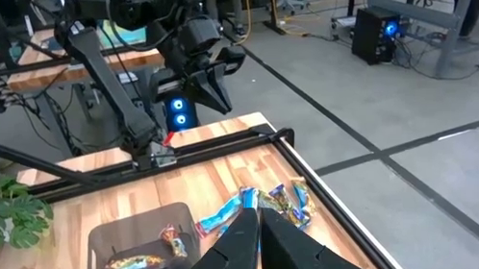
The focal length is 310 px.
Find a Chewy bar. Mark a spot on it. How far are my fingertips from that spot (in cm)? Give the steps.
Where the fingertips would meet: pixel (263, 224), depth ≈ 10.9 cm
Chewy bar: pixel (214, 220), depth ≈ 68.1 cm
Ahead = object depth - fingertip depth = 68.1 - 10.9 = 57.2 cm
Right of the fingertips ≈ -5.0 cm
Down from the fingertips ≈ 8.9 cm
Straight-line distance = √(ahead² + right² + down²) = √(57.2² + (-5.0)² + 8.9²) = 58.1 cm
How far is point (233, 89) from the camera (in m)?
3.236
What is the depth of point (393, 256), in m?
1.553
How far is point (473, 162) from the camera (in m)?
2.055
